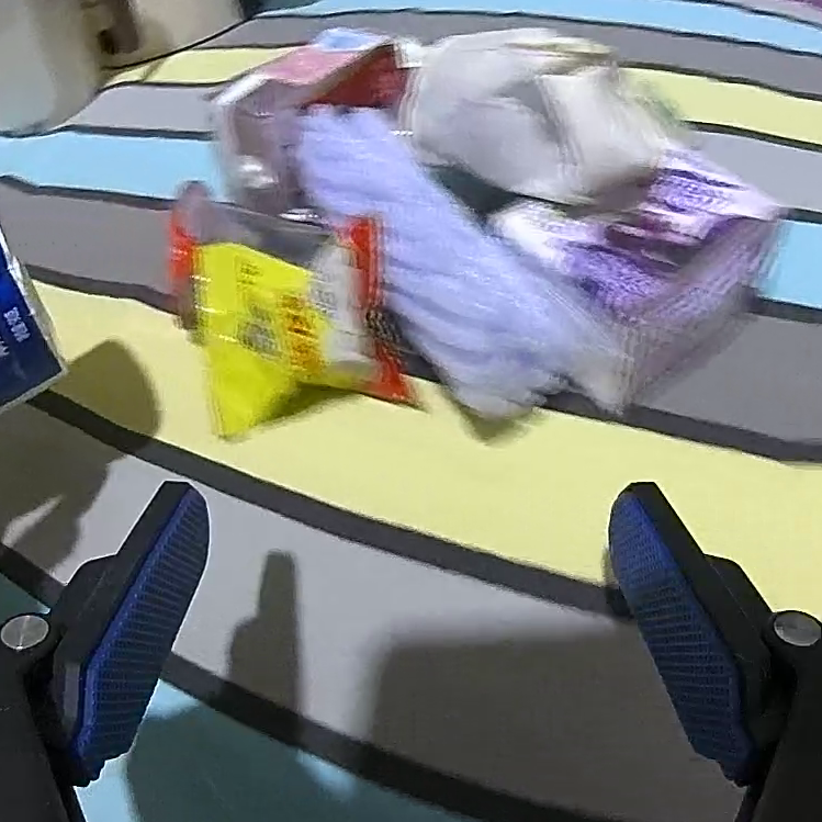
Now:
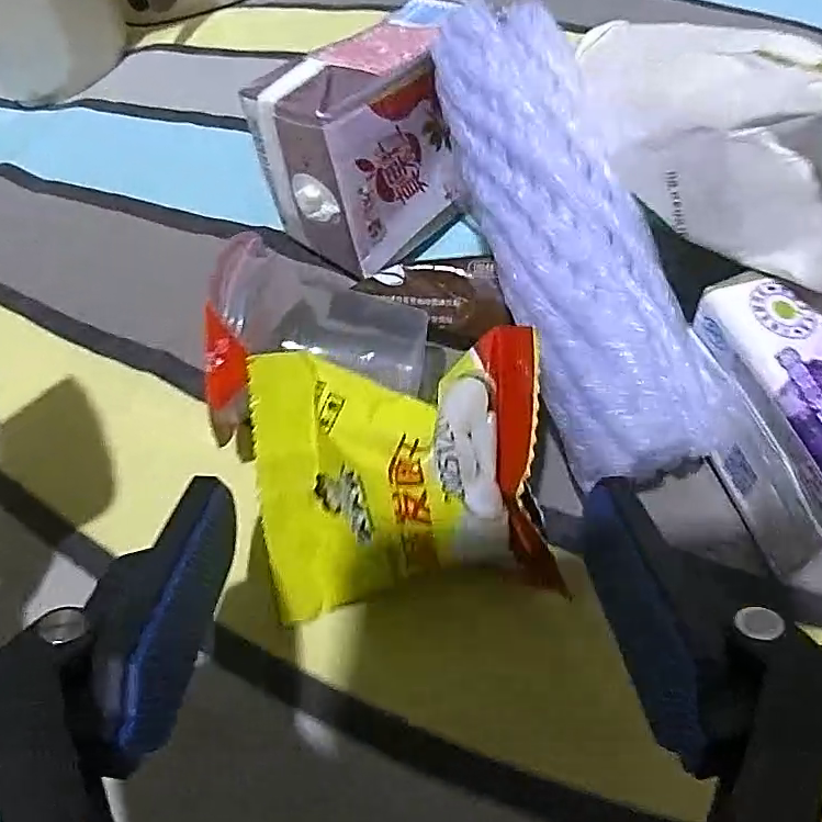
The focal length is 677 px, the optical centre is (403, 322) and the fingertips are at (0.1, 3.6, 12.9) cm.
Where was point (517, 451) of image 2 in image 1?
[368, 292]
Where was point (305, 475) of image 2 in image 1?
[233, 326]
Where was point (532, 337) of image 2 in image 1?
[372, 226]
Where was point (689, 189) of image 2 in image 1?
[469, 145]
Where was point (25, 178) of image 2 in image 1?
[24, 185]
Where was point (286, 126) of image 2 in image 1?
[237, 121]
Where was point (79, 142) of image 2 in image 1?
[65, 156]
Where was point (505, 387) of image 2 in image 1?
[358, 254]
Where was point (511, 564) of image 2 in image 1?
[374, 366]
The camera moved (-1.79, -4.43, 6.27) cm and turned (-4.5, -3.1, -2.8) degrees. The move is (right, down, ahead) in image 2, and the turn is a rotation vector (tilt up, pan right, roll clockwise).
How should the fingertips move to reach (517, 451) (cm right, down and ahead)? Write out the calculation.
Match in image 1: (368, 292)
Lens distortion: small
Corrected for the turn = (368, 292) rotated by (4.5, 3.1, 2.8) degrees = (407, 238)
Shift in y = 238 − 451 = -213 px
Pixels from centre = 238 − 322 = -84 px
Depth = (focal length × move down − pixels from centre × move ahead) ÷ shift = (677 × (-4.43) − (-84) × 6.27) ÷ (-213) = (-2999.11 − (-526.68)) ÷ (-213) = -2472.43 ÷ (-213) = 11.6 cm
Right of the camera = (x − centre x) × depth ÷ focal length = (517 − 403) × 11.6 ÷ 677 = 2.0 cm
Down from the camera = (y − centre y) × depth ÷ focal length = (451 − 322) × 11.6 ÷ 677 = 2.2 cm
Offset = (right, down, depth) − fingertips = (2.0, 2.2, 11.6) − (0.1, 3.6, 12.9) = (1.9, -1.4, -1.3) cm
Between the fingers? maybe
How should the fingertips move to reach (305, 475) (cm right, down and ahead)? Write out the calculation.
Match in image 1: (233, 326)
Lens distortion: small
Corrected for the turn = (233, 326) rotated by (4.5, 3.1, 2.8) degrees = (272, 266)
Shift in y = 266 − 475 = -209 px
Pixels from centre = 266 − 322 = -56 px
Depth = (focal length × move down − pixels from centre × move ahead) ÷ shift = (677 × (-4.43) − (-56) × 6.27) ÷ (-209) = (-2999.11 − (-351.12)) ÷ (-209) = -2647.99 ÷ (-209) = 12.7 cm
Right of the camera = (x − centre x) × depth ÷ focal length = (305 − 403) × 12.7 ÷ 677 = -1.8 cm
Down from the camera = (y − centre y) × depth ÷ focal length = (475 − 322) × 12.7 ÷ 677 = 2.9 cm
Offset = (right, down, depth) − fingertips = (-1.8, 2.9, 12.7) − (0.1, 3.6, 12.9) = (-1.9, -0.7, -0.2) cm
Between the fingers? yes
